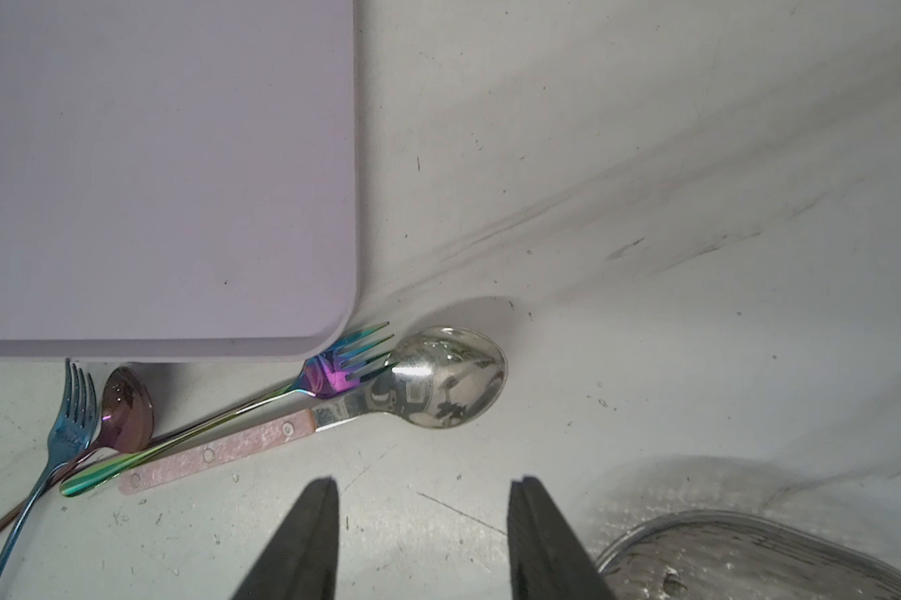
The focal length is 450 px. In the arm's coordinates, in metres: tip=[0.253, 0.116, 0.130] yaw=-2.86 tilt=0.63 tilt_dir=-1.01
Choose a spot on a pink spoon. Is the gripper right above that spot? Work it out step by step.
Pink spoon: at (445, 374)
Going straight down, the gripper lands at: (475, 411)
Offset right in the picture ≈ -0.011 m
Offset up in the picture ≈ 0.013 m
Picture right, in the arm's axes = (cos(yaw), sin(yaw)) = (cos(-2.86), sin(-2.86)) = (-0.961, -0.278)
Picture up, in the arm's axes = (-sin(yaw), cos(yaw)) = (0.278, -0.961)
Move = offset right × picture right + offset up × picture up = -0.011 × (-0.961, -0.278) + 0.013 × (0.278, -0.961) = (0.014, -0.009) m
New position = tip + move = (0.253, 0.116) + (0.014, -0.009) = (0.267, 0.107) m
Length of the move = √(0.014² + (-0.009)²) = 0.017 m
Lined up (within 0.02 m)? 0.017 < 0.02, so yes
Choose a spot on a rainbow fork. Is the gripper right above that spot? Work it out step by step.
Rainbow fork: at (332, 374)
Going straight down, the gripper lands at: (475, 411)
Offset right in the picture ≈ -0.069 m
Offset up in the picture ≈ 0.010 m
Picture right, in the arm's axes = (cos(yaw), sin(yaw)) = (cos(-2.86), sin(-2.86)) = (-0.961, -0.278)
Picture up, in the arm's axes = (-sin(yaw), cos(yaw)) = (0.278, -0.961)
Move = offset right × picture right + offset up × picture up = -0.069 × (-0.961, -0.278) + 0.010 × (0.278, -0.961) = (0.069, 0.010) m
New position = tip + move = (0.253, 0.116) + (0.069, 0.010) = (0.322, 0.126) m
Length of the move = √(0.069² + 0.010²) = 0.070 m
Lined up (within 0.02 m)? 0.070 ≥ 0.02, so no
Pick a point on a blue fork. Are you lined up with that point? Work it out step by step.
Blue fork: at (67, 434)
Going straight down, the gripper lands at: (475, 411)
Offset right in the picture ≈ -0.222 m
Offset up in the picture ≈ -0.024 m
Picture right, in the arm's axes = (cos(yaw), sin(yaw)) = (cos(-2.86), sin(-2.86)) = (-0.961, -0.278)
Picture up, in the arm's axes = (-sin(yaw), cos(yaw)) = (0.278, -0.961)
Move = offset right × picture right + offset up × picture up = -0.222 × (-0.961, -0.278) + (-0.024) × (0.278, -0.961) = (0.207, 0.085) m
New position = tip + move = (0.253, 0.116) + (0.207, 0.085) = (0.460, 0.201) m
Length of the move = √(0.207² + 0.085²) = 0.224 m
Lined up (within 0.02 m)? 0.224 ≥ 0.02, so no
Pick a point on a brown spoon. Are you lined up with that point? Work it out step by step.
Brown spoon: at (126, 409)
Going straight down, the gripper lands at: (475, 411)
Offset right in the picture ≈ -0.178 m
Offset up in the picture ≈ -0.009 m
Picture right, in the arm's axes = (cos(yaw), sin(yaw)) = (cos(-2.86), sin(-2.86)) = (-0.961, -0.278)
Picture up, in the arm's axes = (-sin(yaw), cos(yaw)) = (0.278, -0.961)
Move = offset right × picture right + offset up × picture up = -0.178 × (-0.961, -0.278) + (-0.009) × (0.278, -0.961) = (0.169, 0.058) m
New position = tip + move = (0.253, 0.116) + (0.169, 0.058) = (0.422, 0.174) m
Length of the move = √(0.169² + 0.058²) = 0.179 m
Lined up (within 0.02 m)? 0.179 ≥ 0.02, so no
